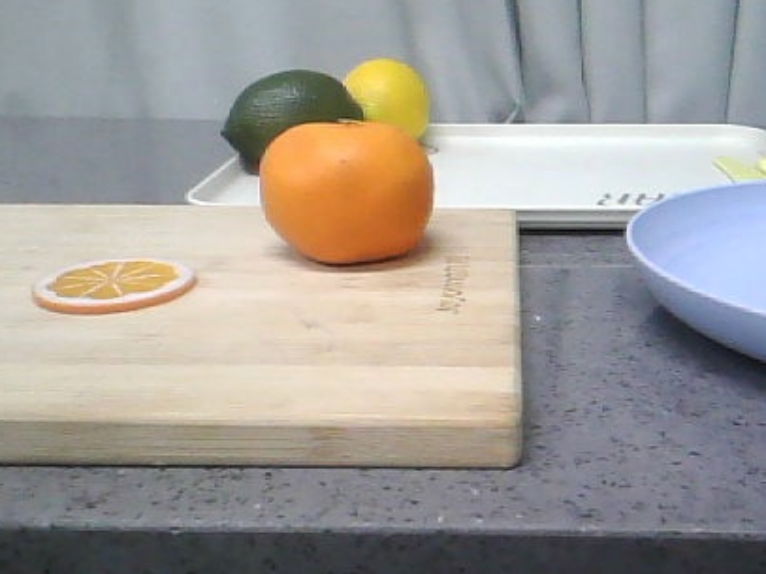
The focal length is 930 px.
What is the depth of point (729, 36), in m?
0.802
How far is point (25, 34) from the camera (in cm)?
80.8
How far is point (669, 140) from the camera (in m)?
0.727
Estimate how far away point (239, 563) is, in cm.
25.0
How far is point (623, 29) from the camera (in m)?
0.794
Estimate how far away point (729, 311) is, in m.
0.307
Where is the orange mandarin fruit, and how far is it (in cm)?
(330, 191), 36.7 cm
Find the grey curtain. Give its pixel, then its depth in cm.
(495, 27), 79.4 cm
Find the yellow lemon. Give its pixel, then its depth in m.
(386, 91), 0.644 m
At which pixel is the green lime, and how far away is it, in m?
(273, 102), 0.588 m
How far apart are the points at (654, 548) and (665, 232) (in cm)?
21.8
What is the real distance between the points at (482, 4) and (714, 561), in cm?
65.9
